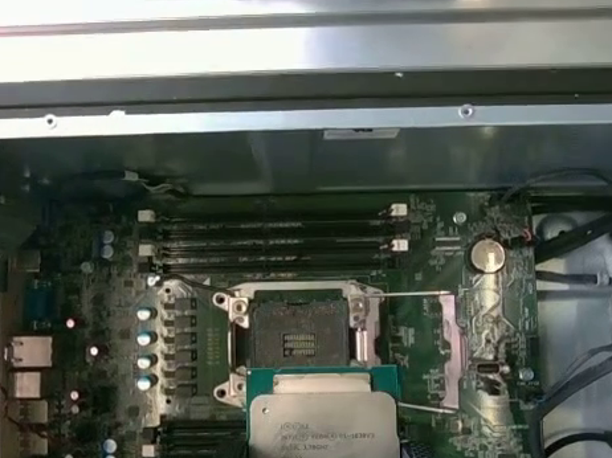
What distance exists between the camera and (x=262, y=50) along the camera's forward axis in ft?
0.989

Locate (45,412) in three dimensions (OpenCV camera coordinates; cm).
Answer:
(-15.0, 10.5, 29.1)

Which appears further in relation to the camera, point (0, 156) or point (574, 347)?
point (574, 347)

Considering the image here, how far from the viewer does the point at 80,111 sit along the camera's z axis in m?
0.175

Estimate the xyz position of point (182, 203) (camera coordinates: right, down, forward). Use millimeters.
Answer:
(-76, -16, 322)

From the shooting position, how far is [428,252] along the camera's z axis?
0.320 m

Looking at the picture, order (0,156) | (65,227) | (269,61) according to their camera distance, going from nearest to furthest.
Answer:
(0,156) → (269,61) → (65,227)

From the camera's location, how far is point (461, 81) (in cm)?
17.7

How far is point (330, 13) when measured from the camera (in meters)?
0.308

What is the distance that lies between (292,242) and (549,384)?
7.15 inches

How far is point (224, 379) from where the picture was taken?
30.9 centimetres

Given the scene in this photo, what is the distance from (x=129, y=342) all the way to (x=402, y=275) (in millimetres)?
170

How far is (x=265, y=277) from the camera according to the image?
31.7 cm

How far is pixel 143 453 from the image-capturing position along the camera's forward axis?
28.5 centimetres

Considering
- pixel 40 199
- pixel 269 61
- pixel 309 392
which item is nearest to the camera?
pixel 309 392

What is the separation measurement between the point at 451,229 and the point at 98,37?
9.31 inches

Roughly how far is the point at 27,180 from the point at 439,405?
25.8 centimetres

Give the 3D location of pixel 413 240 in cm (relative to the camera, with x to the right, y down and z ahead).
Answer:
(6.5, 0.7, 32.1)

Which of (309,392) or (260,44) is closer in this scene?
(309,392)

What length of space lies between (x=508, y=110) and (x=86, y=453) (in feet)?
0.952

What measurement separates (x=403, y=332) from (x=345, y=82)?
0.182 metres

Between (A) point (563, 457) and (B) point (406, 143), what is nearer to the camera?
(B) point (406, 143)

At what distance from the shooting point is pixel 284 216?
321 millimetres
